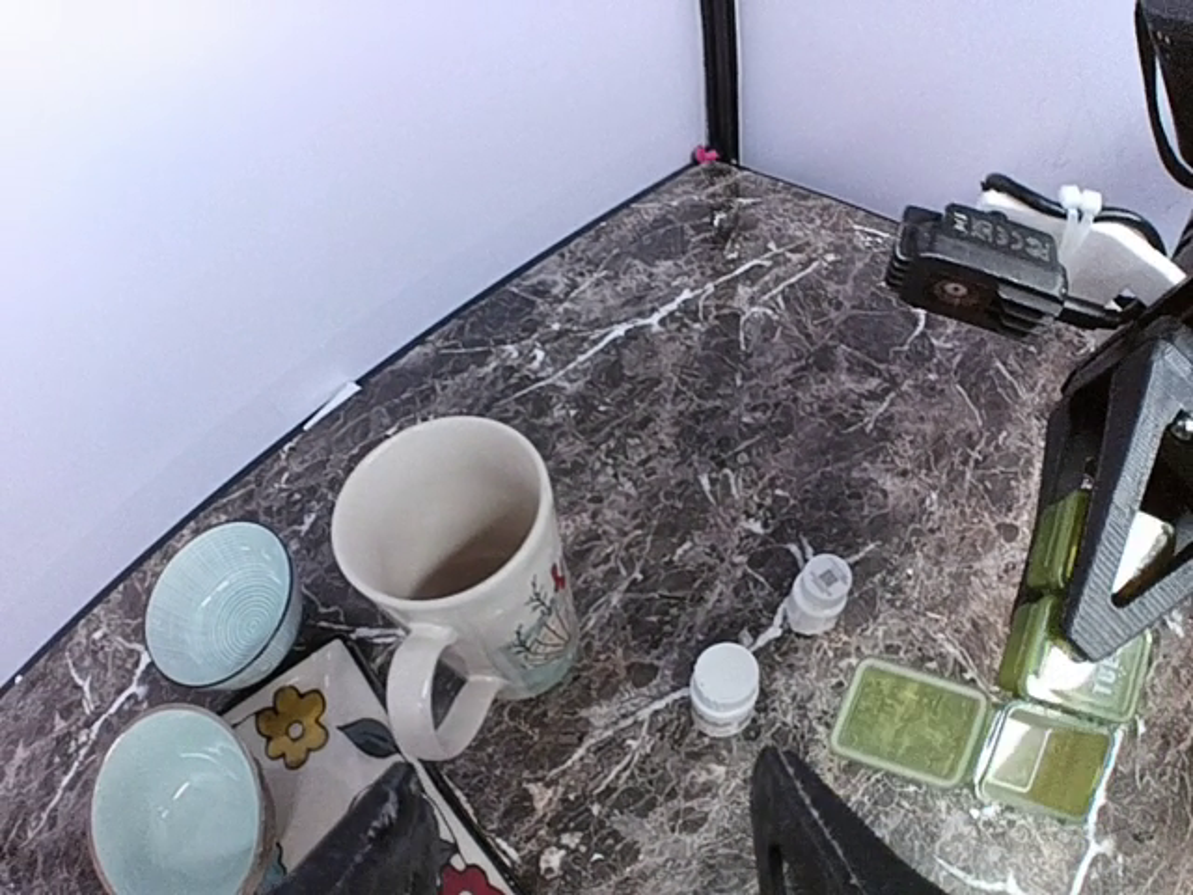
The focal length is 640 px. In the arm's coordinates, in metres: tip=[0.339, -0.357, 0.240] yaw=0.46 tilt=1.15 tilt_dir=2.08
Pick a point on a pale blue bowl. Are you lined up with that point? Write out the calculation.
Pale blue bowl: pixel (226, 601)
Where the gripper would land if it went straight down: (651, 873)
Error right in the image: about -0.258 m
Error up in the image: about 0.147 m
Image right, in the arm's axes = (cos(yaw), sin(yaw)) = (cos(0.46), sin(0.46)) = (0.896, 0.444)
Image up, in the arm's axes = (-sin(yaw), cos(yaw)) = (-0.444, 0.896)
Move = error right * image right + error up * image up = -0.258 * (0.896, 0.444) + 0.147 * (-0.444, 0.896) = (-0.296, 0.017) m
Target = tip + move = (0.339, -0.357) + (-0.296, 0.017) = (0.043, -0.340) m
Length of the move = sqrt((-0.296)^2 + 0.017^2) = 0.296 m
Lined up (within 0.02 m)? 0.296 >= 0.02, so no
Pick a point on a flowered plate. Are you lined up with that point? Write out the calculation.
Flowered plate: pixel (312, 726)
Where the gripper would land if it went straight down: (651, 873)
Error right in the image: about -0.187 m
Error up in the image: about 0.075 m
Image right, in the arm's axes = (cos(yaw), sin(yaw)) = (cos(0.46), sin(0.46)) = (0.896, 0.444)
Image up, in the arm's axes = (-sin(yaw), cos(yaw)) = (-0.444, 0.896)
Move = error right * image right + error up * image up = -0.187 * (0.896, 0.444) + 0.075 * (-0.444, 0.896) = (-0.201, -0.016) m
Target = tip + move = (0.339, -0.357) + (-0.201, -0.016) = (0.138, -0.373) m
Length of the move = sqrt((-0.201)^2 + (-0.016)^2) = 0.202 m
Lined up (within 0.02 m)? 0.202 >= 0.02, so no
